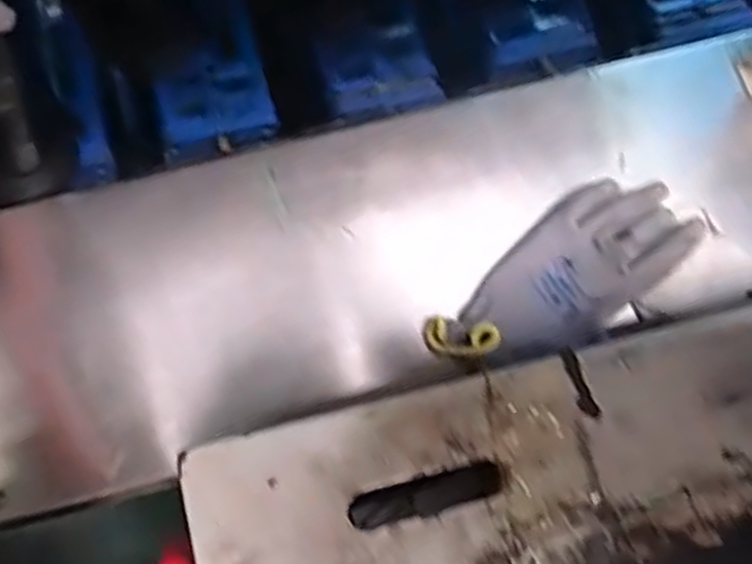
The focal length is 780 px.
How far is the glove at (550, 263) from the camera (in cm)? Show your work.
Opposite edges: (462, 354), (653, 182)
Physical size ≈ 18.4 cm
Size in the image = √((653 − 462)² + (354 − 182)²) = 257 px
Depth = focal length × physical size ÷ size in the image = 780 × 18.4 ÷ 257 = 55.8 cm
